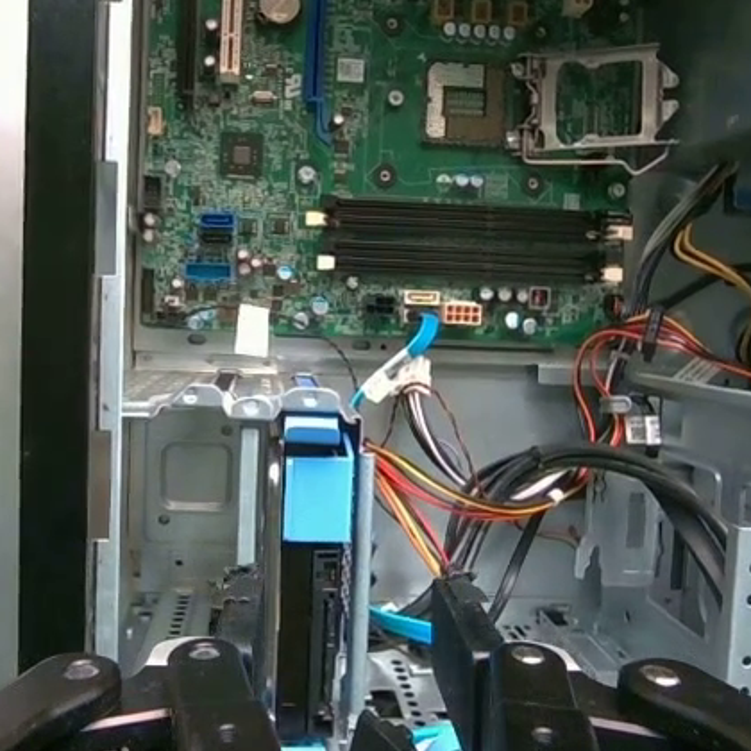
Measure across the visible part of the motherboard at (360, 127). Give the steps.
Physical size ≈ 24.7 cm
Edge pixels: (145, 127), (662, 127)
Size in the image = 662 − 145 = 517 px
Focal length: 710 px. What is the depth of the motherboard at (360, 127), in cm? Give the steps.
Depth = focal length × physical size ÷ size in the image = 710 × 24.7 ÷ 517 = 33.9 cm
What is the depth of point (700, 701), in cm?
9.4
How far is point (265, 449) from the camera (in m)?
0.23
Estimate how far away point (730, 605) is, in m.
0.22
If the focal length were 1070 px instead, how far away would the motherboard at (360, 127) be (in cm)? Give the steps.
Depth = focal length × physical size ÷ size in the image = 1070 × 24.7 ÷ 517 = 51.1 cm
